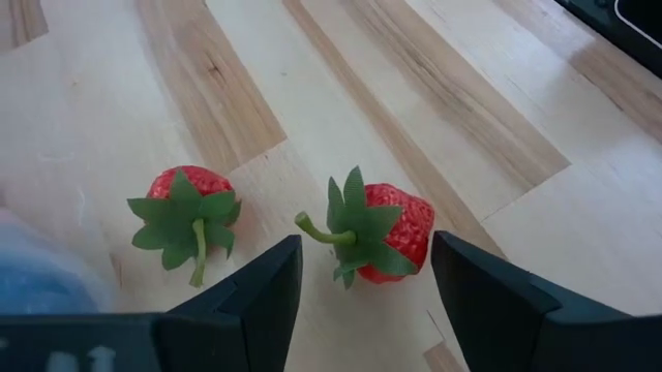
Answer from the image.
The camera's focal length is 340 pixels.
To line the tool tip up with the red toy strawberry at pixel <380, 220>, do you move up or down in the image? -> Up, in its own frame.
What left-right shift would put the TCP in line with the red toy strawberry at pixel <380, 220>? -> Just about 0.004 meters right.
Find the distance between the red toy strawberry at pixel <380, 220> and the camera. -> 0.100 meters from the camera.
